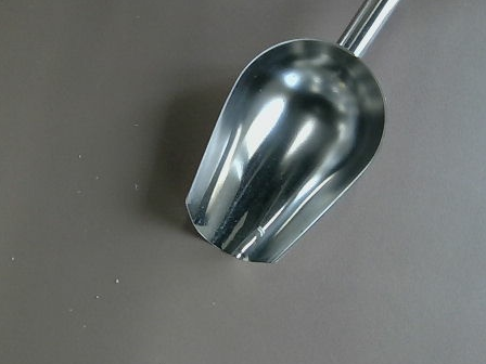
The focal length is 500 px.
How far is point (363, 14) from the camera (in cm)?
31.3
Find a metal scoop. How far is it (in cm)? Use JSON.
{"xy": [296, 135], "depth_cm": 33.0}
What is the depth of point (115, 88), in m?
0.35
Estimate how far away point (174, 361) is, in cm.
32.8
